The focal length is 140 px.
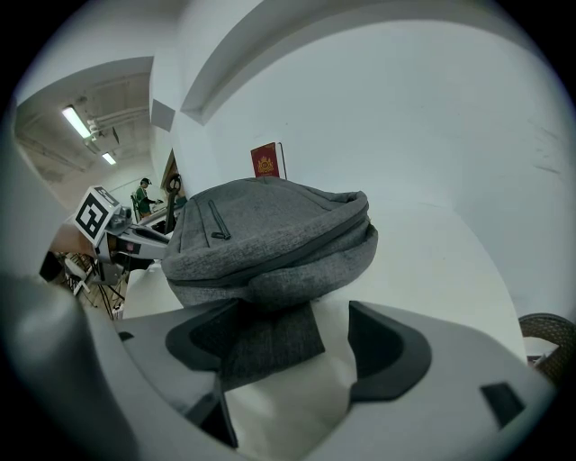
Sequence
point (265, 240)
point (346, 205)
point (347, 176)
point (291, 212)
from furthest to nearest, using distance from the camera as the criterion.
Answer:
point (347, 176)
point (291, 212)
point (346, 205)
point (265, 240)

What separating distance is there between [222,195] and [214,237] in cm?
14.5

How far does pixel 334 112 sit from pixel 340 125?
0.049m

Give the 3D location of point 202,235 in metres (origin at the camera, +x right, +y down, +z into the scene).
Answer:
(-0.158, 0.006, 0.219)

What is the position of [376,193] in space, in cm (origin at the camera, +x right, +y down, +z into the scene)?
(26.8, -12.1, 37.0)

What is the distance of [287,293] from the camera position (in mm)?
95

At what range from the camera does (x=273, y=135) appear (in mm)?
493

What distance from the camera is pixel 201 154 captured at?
2.669 ft

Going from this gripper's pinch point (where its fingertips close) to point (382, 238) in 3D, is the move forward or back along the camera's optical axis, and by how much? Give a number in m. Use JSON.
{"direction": "forward", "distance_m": 0.086}

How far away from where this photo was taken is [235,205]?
0.889ft

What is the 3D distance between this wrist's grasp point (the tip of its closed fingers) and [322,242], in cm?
5.6

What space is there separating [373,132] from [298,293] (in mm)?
444

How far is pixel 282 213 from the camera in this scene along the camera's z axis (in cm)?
24.1

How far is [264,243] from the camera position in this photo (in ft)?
0.293

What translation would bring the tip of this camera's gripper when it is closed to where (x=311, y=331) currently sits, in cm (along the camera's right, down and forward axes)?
(2.3, 1.8, -2.3)

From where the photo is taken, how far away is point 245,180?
36.6 cm

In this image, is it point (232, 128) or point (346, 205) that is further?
point (232, 128)

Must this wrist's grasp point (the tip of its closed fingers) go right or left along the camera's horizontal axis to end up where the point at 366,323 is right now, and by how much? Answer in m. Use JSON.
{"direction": "right", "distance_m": 0.048}

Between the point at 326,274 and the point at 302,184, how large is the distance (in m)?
0.479

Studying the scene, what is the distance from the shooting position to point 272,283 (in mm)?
92

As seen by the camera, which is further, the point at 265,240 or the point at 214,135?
the point at 214,135

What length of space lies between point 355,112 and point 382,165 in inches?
6.82

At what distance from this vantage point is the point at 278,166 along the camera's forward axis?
1.665ft

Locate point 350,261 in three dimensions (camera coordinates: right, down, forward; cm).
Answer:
(5.3, 2.5, 11.1)

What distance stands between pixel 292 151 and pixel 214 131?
0.654m

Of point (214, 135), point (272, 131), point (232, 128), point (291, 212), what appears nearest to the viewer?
point (291, 212)

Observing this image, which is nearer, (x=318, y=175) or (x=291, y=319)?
(x=291, y=319)
